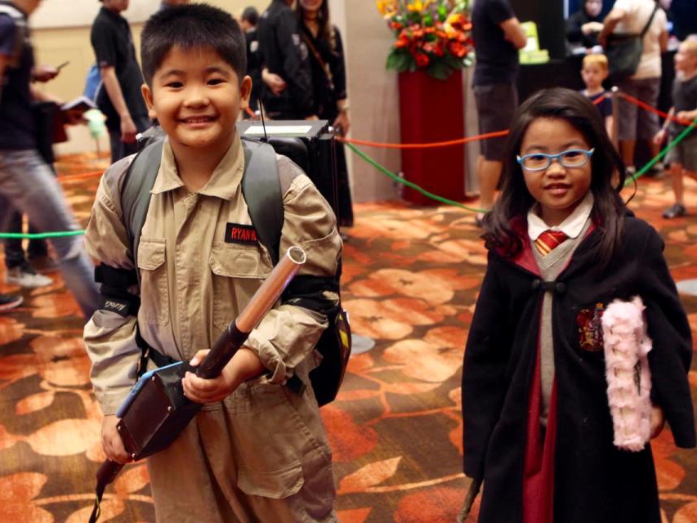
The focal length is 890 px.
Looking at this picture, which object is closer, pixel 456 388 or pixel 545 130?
pixel 545 130

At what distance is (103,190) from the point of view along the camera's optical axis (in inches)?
69.8

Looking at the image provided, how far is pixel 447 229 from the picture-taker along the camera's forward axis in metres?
6.43

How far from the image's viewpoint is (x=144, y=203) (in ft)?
5.72

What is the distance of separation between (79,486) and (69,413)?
633mm

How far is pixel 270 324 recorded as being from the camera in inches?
65.8

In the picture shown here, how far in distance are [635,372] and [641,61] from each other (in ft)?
20.4

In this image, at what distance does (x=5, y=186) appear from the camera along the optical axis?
386 cm

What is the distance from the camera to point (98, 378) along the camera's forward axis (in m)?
1.80

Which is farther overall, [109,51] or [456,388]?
[109,51]

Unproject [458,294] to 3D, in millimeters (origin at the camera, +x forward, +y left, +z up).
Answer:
(4916, -609, -183)

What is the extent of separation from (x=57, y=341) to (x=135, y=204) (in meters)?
3.01

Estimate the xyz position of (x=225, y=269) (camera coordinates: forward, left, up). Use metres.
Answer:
(1.68, 0.23, -0.01)

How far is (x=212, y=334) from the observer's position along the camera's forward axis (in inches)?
67.7

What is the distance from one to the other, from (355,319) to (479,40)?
2.44 meters

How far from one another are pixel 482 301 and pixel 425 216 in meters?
4.92

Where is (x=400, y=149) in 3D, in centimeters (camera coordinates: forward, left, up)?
(751, -44, 94)

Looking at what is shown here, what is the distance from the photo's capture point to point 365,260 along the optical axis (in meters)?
5.69

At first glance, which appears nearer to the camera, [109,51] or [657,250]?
[657,250]

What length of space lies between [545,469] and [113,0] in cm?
425

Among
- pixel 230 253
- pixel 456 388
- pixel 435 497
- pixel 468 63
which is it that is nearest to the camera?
pixel 230 253

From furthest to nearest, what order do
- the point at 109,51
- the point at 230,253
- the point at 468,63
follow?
the point at 468,63 → the point at 109,51 → the point at 230,253

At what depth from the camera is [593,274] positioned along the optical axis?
1870 mm
